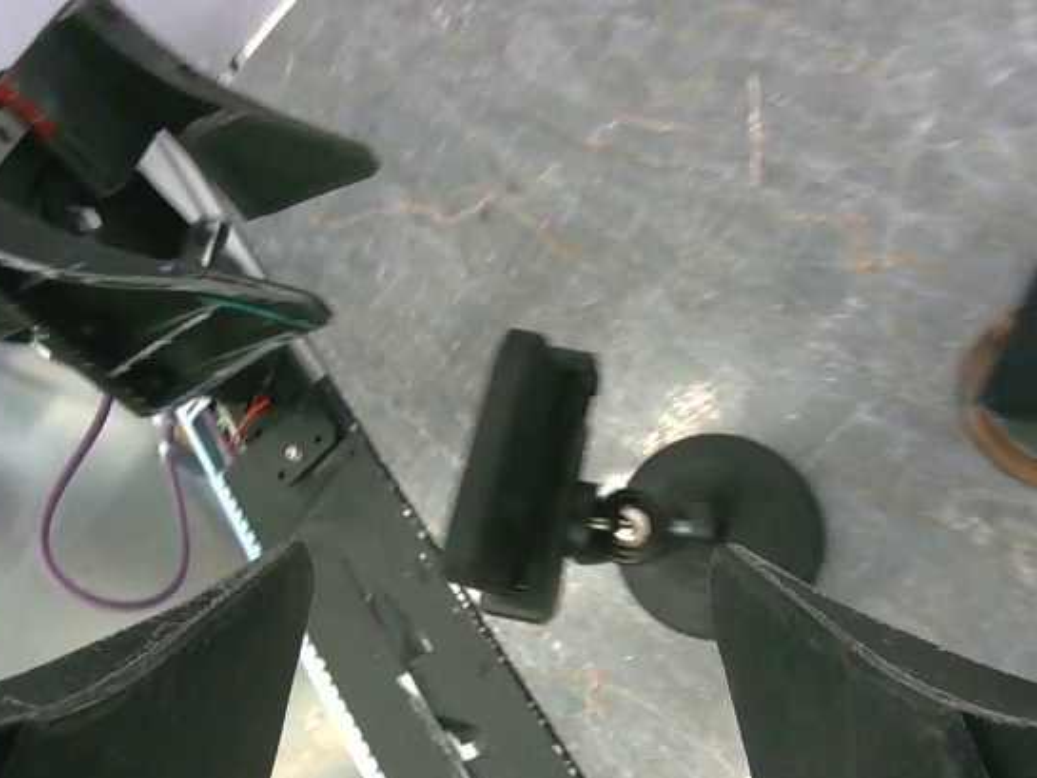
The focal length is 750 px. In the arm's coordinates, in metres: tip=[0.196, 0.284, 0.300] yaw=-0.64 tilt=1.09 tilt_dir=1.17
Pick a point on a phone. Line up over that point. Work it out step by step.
Phone: at (522, 476)
Where the gripper would land: (728, 578)
Gap right in the image ≈ -0.021 m
Gap up in the image ≈ 0.026 m
Image right, in the arm's axes = (cos(yaw), sin(yaw)) = (cos(-0.64), sin(-0.64)) = (0.802, -0.597)
Image up, in the arm's axes = (-sin(yaw), cos(yaw)) = (0.597, 0.802)
Move = gap right × image right + gap up × image up = -0.021 × (0.802, -0.597) + 0.026 × (0.597, 0.802) = (-0.001, 0.033) m
Goal = tip + move = (0.196, 0.284) + (-0.001, 0.033) = (0.195, 0.317) m
Distance to move = √((-0.001)² + 0.033²) = 0.033 m
Lined up before the move (within 0.02 m)? 0.033 ≥ 0.02, so no
